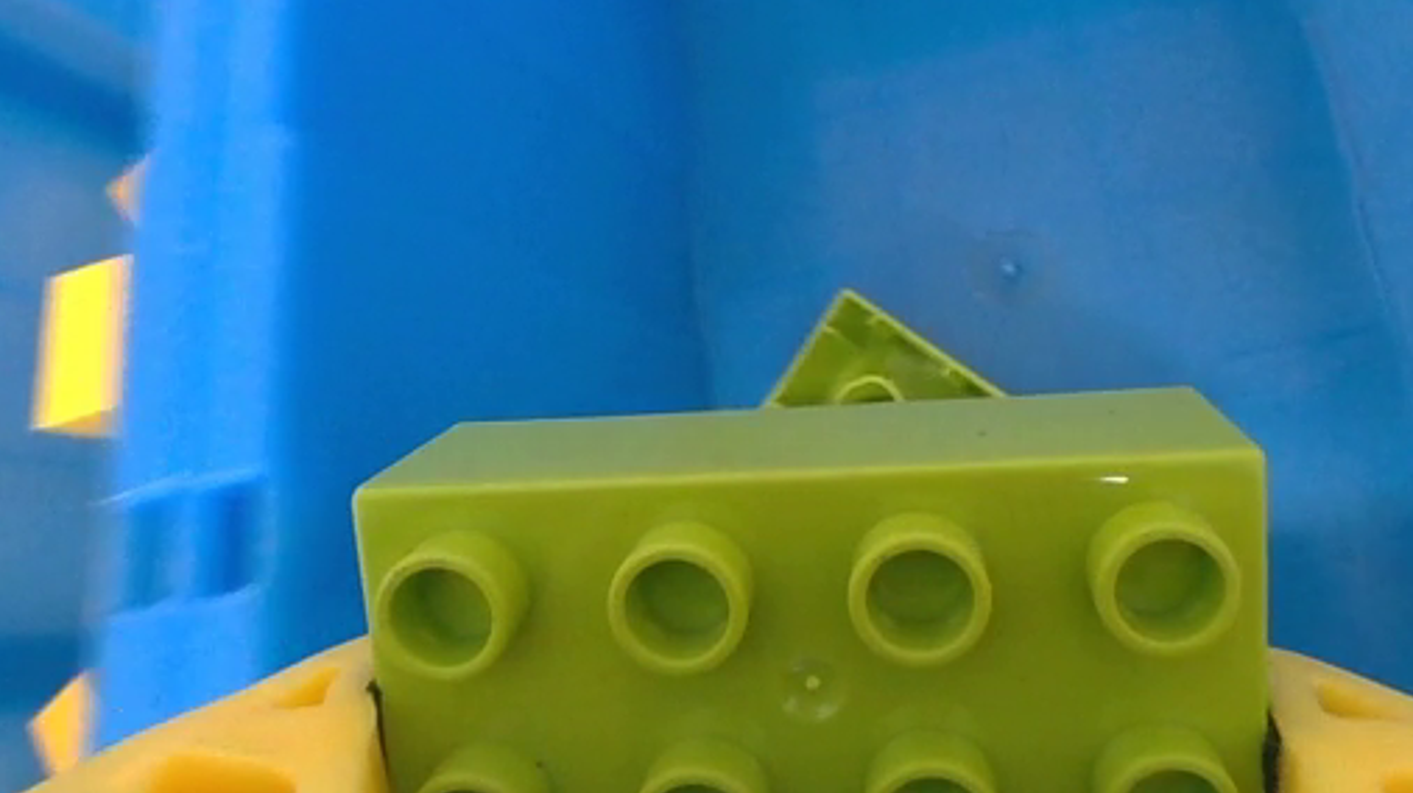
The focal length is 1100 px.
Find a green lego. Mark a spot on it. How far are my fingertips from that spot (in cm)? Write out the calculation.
Where the fingertips would meet: pixel (853, 711), depth ≈ 9.3 cm
Green lego: pixel (928, 643), depth ≈ 7.2 cm
Forward = object depth − fingertip depth = 7.2 − 9.3 = -2.1 cm
Right of the fingertips ≈ 0.5 cm
Down from the fingertips ≈ -1.3 cm
Straight-line distance = √(forward² + right² + down²) = √((-2.1)² + 0.5² + (-1.3)²) = 2.5 cm
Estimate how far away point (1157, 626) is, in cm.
7.2
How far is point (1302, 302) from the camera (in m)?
0.188
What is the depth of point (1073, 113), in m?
0.211
